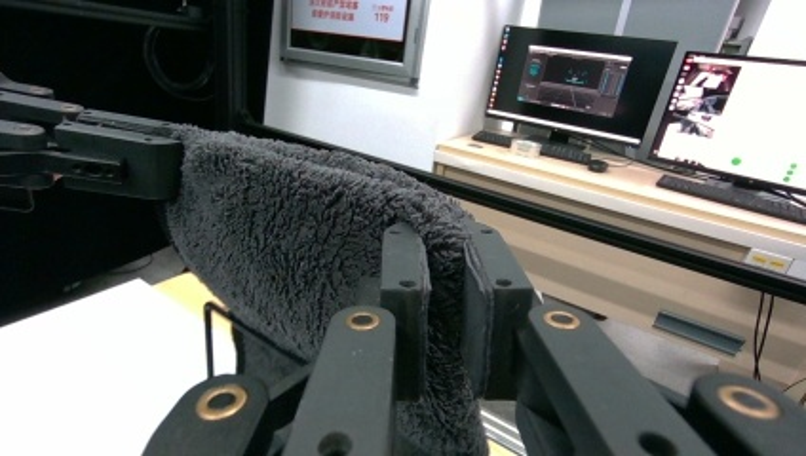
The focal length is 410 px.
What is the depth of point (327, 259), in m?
0.124
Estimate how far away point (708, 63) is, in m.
1.273
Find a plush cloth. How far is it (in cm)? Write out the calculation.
Location: (284, 209)
Opposite edges: (286, 351), (414, 181)
Size in pixels = √((414 - 286)² + (351 - 181)²) = 213 px
Physical size ≈ 7.4 cm
Depth = focal length · physical size / size in pixels = 410 · 7.4 / 213 = 14.2 cm
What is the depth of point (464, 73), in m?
1.505
